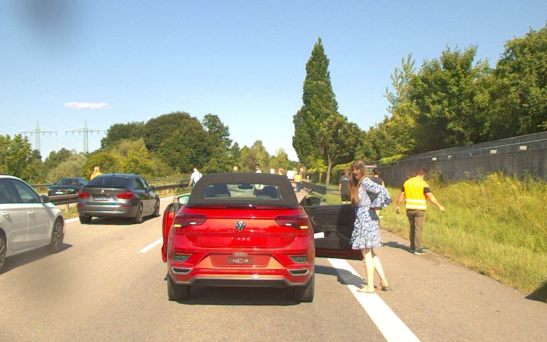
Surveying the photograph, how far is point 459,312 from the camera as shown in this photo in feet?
23.1

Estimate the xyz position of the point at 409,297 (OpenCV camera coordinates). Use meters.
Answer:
(1.73, 1.53, 7.74)

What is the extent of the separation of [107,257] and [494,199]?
1280 centimetres

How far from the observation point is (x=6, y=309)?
684 centimetres

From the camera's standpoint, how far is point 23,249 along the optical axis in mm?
9854

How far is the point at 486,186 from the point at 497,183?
2.72 ft

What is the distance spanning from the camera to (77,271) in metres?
9.43

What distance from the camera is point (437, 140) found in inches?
1315

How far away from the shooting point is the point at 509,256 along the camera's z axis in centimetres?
1071

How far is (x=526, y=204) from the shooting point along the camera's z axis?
16.0m

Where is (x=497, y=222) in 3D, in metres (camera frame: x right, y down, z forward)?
(6.24, 1.35, 16.97)

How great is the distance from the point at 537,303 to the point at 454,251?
175 inches

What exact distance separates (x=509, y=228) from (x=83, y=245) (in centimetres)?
1040

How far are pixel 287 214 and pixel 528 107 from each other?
19027 millimetres

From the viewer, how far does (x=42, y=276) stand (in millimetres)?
9007

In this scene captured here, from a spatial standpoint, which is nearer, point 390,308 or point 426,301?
point 390,308

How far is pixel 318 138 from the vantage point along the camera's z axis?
56.3 meters

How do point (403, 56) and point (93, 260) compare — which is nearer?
point (93, 260)

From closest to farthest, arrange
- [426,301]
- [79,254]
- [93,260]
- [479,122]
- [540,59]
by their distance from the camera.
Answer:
[426,301]
[93,260]
[79,254]
[540,59]
[479,122]

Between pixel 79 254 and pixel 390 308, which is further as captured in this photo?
pixel 79 254

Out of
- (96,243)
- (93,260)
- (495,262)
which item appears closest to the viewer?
(495,262)

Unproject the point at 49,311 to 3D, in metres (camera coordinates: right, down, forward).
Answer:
(-2.48, 1.48, 6.68)

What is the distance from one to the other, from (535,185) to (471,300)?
1150 cm
